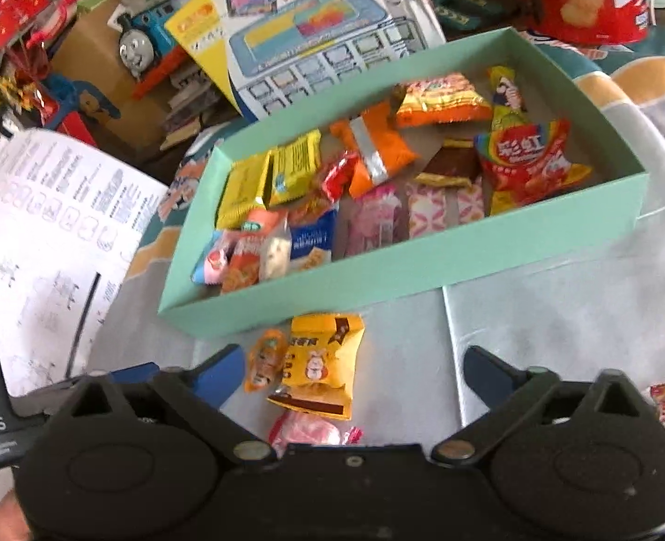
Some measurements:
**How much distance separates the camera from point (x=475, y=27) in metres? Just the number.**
0.357

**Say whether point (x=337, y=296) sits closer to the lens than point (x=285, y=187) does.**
yes

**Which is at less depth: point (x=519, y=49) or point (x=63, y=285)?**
point (x=519, y=49)

